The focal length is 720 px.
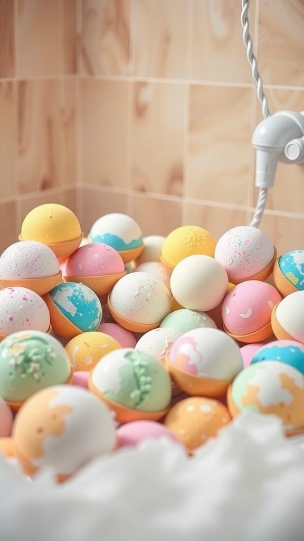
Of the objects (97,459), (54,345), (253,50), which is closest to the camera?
(97,459)

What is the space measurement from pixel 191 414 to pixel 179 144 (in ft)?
2.77

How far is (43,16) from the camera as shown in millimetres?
1431

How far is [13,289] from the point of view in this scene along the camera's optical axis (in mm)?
818

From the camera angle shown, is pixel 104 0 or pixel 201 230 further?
pixel 104 0

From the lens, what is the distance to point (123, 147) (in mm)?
1506

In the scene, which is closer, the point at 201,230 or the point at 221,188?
the point at 201,230

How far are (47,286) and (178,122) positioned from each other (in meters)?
0.66

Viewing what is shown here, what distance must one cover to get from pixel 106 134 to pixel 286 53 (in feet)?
1.44

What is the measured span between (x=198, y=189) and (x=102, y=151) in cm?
25

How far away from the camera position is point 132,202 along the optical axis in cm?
153

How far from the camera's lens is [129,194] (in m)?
1.52

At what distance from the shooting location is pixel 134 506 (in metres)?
0.54

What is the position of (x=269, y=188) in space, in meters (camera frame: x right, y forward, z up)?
(0.21, 1.26, 0.14)

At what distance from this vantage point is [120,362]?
69 centimetres

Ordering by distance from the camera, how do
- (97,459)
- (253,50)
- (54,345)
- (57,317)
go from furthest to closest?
(253,50) > (57,317) > (54,345) > (97,459)

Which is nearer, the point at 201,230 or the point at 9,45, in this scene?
the point at 201,230

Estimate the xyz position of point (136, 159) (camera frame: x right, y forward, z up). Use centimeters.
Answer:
(-3, 150, 23)

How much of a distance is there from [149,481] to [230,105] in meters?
0.93

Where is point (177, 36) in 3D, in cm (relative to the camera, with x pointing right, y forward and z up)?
(5, 137, 44)

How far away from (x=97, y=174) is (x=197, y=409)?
96cm

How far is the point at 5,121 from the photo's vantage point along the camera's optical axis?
1393 millimetres

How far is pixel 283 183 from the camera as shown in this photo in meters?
1.31
